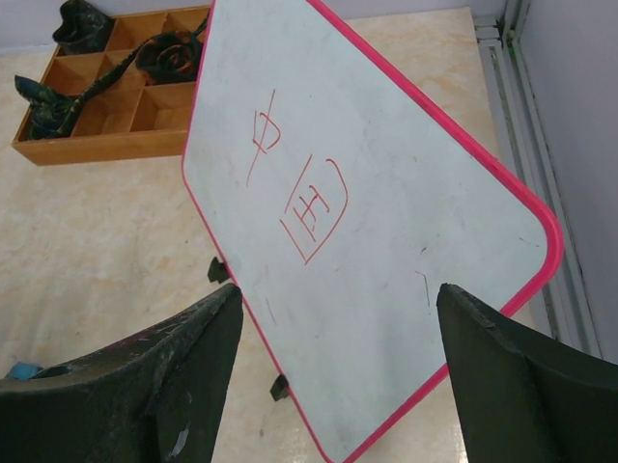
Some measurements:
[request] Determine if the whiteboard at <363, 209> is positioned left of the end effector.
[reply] no
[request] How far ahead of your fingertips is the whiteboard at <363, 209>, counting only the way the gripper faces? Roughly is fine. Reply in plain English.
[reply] Projected onto the approach axis, the distance from the fingertips to the whiteboard at <363, 209> comes to 5 inches.
